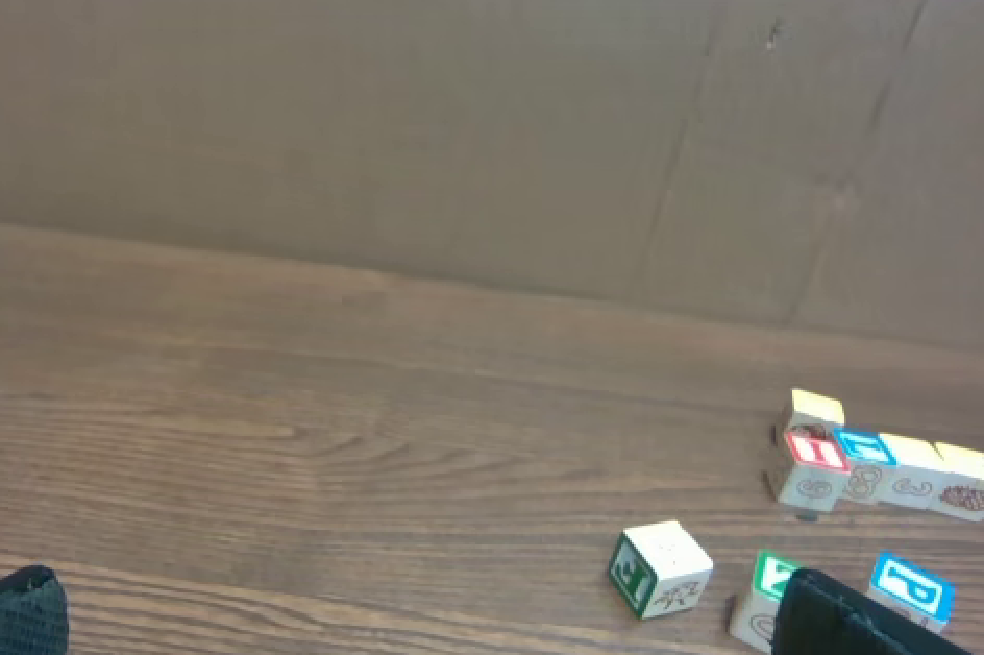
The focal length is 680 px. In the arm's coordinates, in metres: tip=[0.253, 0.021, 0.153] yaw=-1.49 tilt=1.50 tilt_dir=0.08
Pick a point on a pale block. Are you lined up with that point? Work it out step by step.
Pale block: pixel (972, 493)
Going straight down, the gripper lands: below the picture
Error right in the picture ≈ 0.343 m
Error up in the picture ≈ 0.234 m
Picture right, in the arm's axes = (cos(yaw), sin(yaw)) = (cos(-1.49), sin(-1.49)) = (0.081, -0.997)
Picture up, in the arm's axes = (-sin(yaw), cos(yaw)) = (0.997, 0.081)
Move = error right × picture right + error up × picture up = 0.343 × (0.081, -0.997) + 0.234 × (0.997, 0.081) = (0.261, -0.323) m
Goal = tip + move = (0.253, 0.021) + (0.261, -0.323) = (0.514, -0.302) m
Distance to move = √(0.261² + (-0.323)²) = 0.415 m
Lined up (within 0.02 m)? 0.415 ≥ 0.02, so no
